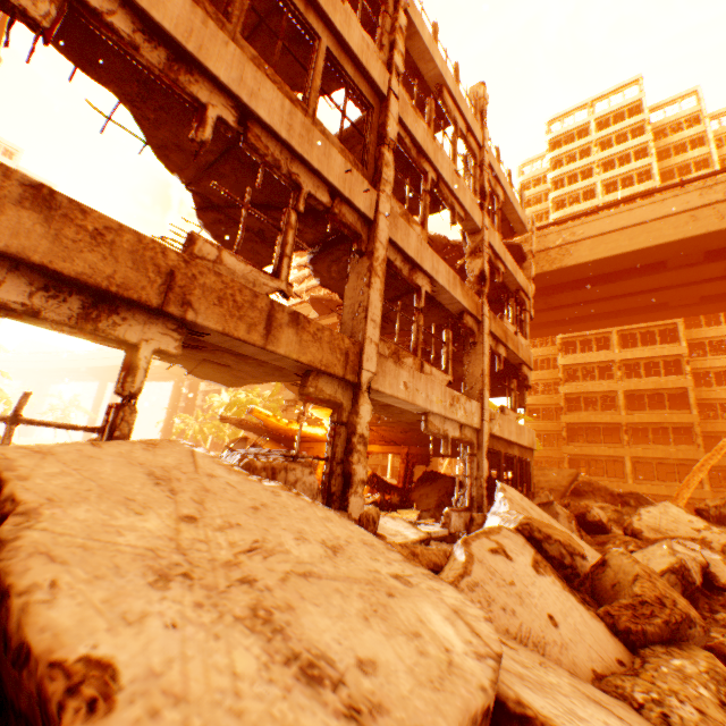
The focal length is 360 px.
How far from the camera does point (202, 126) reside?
4.25 m

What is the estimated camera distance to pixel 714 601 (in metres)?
6.33

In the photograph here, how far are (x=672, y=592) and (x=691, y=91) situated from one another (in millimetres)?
60991

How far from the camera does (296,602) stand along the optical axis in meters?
1.55

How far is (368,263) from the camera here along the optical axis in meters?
6.36

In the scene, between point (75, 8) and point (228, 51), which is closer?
point (75, 8)

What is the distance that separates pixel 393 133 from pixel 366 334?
14.5 ft

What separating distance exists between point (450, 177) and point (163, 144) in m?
6.87

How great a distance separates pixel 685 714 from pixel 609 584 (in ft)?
7.21

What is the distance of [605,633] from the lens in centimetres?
409

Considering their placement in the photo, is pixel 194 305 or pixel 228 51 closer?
pixel 194 305

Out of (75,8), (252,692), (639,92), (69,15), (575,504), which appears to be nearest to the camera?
(252,692)

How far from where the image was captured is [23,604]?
1.07 m

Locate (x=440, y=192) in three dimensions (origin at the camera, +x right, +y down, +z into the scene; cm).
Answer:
(200, -440, 936)

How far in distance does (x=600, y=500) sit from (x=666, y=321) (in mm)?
26020

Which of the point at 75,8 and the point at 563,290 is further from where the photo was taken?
the point at 563,290

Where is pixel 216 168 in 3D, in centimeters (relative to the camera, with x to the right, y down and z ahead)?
(-247, -327, 611)

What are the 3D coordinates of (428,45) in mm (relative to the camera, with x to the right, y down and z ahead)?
(1686, -8195, 9383)

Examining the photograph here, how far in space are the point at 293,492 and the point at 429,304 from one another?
770 centimetres

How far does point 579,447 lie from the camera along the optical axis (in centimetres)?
3475

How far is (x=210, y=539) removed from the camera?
180 centimetres

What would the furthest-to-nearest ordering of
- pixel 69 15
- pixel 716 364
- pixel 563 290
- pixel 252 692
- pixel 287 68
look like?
1. pixel 716 364
2. pixel 563 290
3. pixel 287 68
4. pixel 69 15
5. pixel 252 692

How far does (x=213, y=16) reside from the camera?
454 cm
